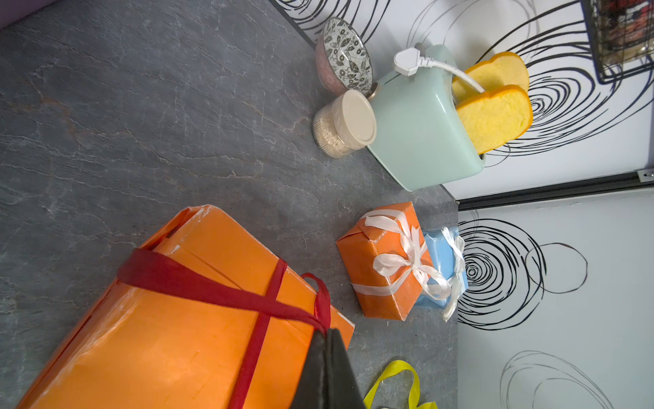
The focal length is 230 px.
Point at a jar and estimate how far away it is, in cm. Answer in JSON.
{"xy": [343, 122], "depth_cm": 31.9}
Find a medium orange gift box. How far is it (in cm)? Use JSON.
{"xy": [382, 249], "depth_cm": 32.7}
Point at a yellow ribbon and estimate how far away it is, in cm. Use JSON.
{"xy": [398, 365], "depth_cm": 42.9}
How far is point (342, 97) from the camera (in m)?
0.321
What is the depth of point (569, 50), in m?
0.366
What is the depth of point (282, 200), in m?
0.319
